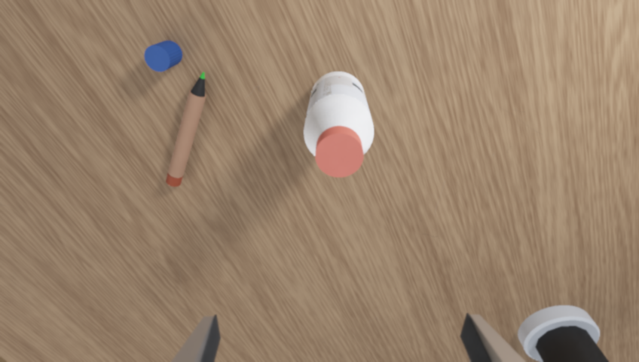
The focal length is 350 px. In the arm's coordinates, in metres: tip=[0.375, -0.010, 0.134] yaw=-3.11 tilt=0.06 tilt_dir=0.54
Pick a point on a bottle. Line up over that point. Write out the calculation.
Bottle: pixel (338, 124)
Spot straight below the gripper: (338, 164)
Offset right in the image ≈ 0.001 m
Offset up in the image ≈ 0.021 m
Image right, in the arm's axes = (cos(yaw), sin(yaw)) = (cos(-3.11), sin(-3.11)) = (-1.000, -0.032)
Image up, in the arm's axes = (-sin(yaw), cos(yaw)) = (0.032, -1.000)
Move = offset right × image right + offset up × image up = 0.001 × (-1.000, -0.032) + 0.021 × (0.032, -1.000) = (0.000, -0.021) m
Target = tip + move = (0.375, -0.010) + (0.000, -0.021) = (0.375, -0.031) m
Length of the move = √(0.000² + (-0.021)²) = 0.021 m
Lined up before the move (within 0.02 m)? 0.021 ≥ 0.02, so no
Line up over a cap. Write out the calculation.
Cap: pixel (163, 55)
Spot straight below the gripper: (338, 164)
Offset right in the image ≈ -0.141 m
Offset up in the image ≈ 0.047 m
Image right, in the arm's axes = (cos(yaw), sin(yaw)) = (cos(-3.11), sin(-3.11)) = (-1.000, -0.032)
Image up, in the arm's axes = (-sin(yaw), cos(yaw)) = (0.032, -1.000)
Move = offset right × image right + offset up × image up = -0.141 × (-1.000, -0.032) + 0.047 × (0.032, -1.000) = (0.143, -0.042) m
Target = tip + move = (0.375, -0.010) + (0.143, -0.042) = (0.518, -0.052) m
Length of the move = √(0.143² + (-0.042)²) = 0.149 m
Lined up before the move (within 0.02 m)? 0.149 ≥ 0.02, so no
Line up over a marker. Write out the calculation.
Marker: pixel (187, 132)
Spot straight below the gripper: (338, 164)
Offset right in the image ≈ -0.138 m
Offset up in the image ≈ -0.024 m, ignoring height (the point only appears above the landing spot because of the viewpoint)
Image right, in the arm's axes = (cos(yaw), sin(yaw)) = (cos(-3.11), sin(-3.11)) = (-1.000, -0.032)
Image up, in the arm's axes = (-sin(yaw), cos(yaw)) = (0.032, -1.000)
Move = offset right × image right + offset up × image up = -0.138 × (-1.000, -0.032) + (-0.024) × (0.032, -1.000) = (0.137, 0.028) m
Target = tip + move = (0.375, -0.010) + (0.137, 0.028) = (0.512, 0.018) m
Length of the move = √(0.137² + 0.028²) = 0.140 m
Lined up before the move (within 0.02 m)? 0.140 ≥ 0.02, so no
